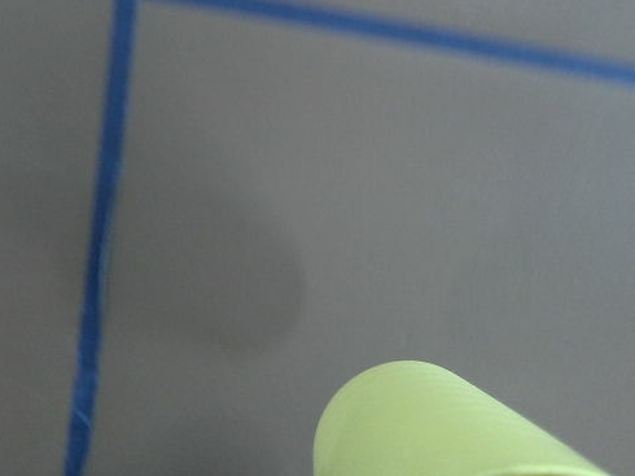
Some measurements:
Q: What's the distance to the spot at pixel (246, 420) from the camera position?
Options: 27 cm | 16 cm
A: 27 cm
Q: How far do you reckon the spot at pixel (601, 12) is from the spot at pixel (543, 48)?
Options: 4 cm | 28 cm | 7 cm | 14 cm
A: 4 cm
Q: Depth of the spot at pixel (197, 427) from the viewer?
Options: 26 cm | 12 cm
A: 26 cm
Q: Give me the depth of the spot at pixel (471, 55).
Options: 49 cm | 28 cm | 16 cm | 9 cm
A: 28 cm
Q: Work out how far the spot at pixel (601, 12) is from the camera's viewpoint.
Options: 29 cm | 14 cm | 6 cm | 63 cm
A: 29 cm
